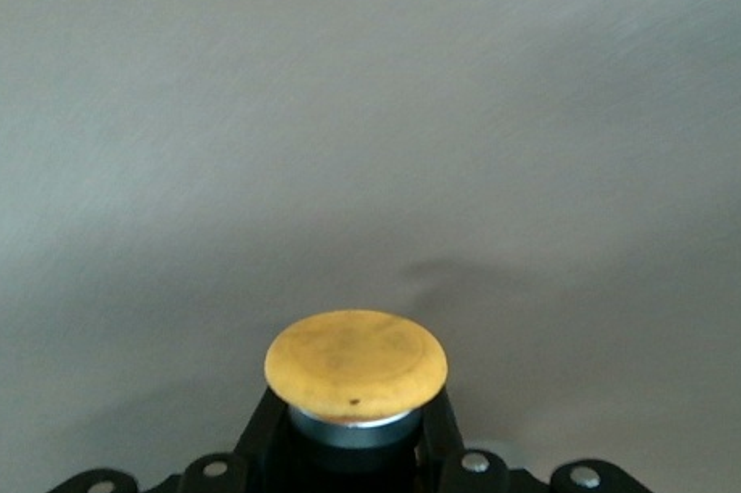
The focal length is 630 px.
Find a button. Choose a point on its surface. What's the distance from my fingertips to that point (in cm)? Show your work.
Where the fingertips would meet: pixel (357, 411), depth ≈ 16.4 cm
Button: pixel (358, 366), depth ≈ 13.3 cm
Forward = object depth - fingertip depth = 13.3 - 16.4 = -3.1 cm
Right of the fingertips ≈ 0.2 cm
Down from the fingertips ≈ -2.1 cm
Straight-line distance = √(forward² + right² + down²) = √((-3.1)² + 0.2² + (-2.1)²) = 3.7 cm
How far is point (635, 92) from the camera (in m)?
0.181
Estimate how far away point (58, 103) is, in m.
0.193
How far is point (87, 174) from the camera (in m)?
0.195
